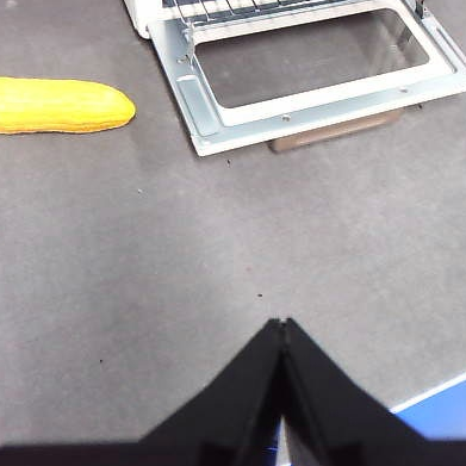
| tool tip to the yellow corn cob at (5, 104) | 43 centimetres |
